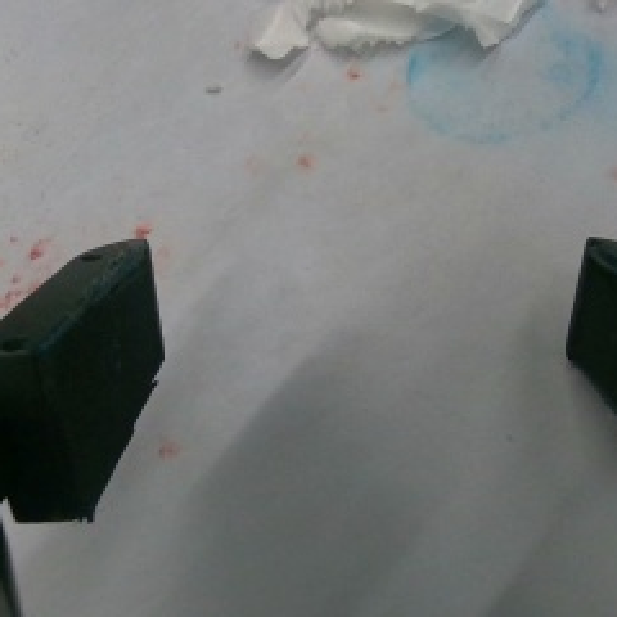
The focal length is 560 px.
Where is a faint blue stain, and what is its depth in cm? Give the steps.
Pixel: (497, 96)
Edges: (409, 103), (602, 59)
Apparent size = sqrt((602 - 409)^2 + (103 - 59)^2) = 198 px
Real size: about 4.5 cm
Distance from the camera = focal length * real size / apparent size = 560 * 4.5 / 198 = 12.7 cm
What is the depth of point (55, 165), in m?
0.16
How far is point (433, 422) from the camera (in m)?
0.10
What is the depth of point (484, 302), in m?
0.11
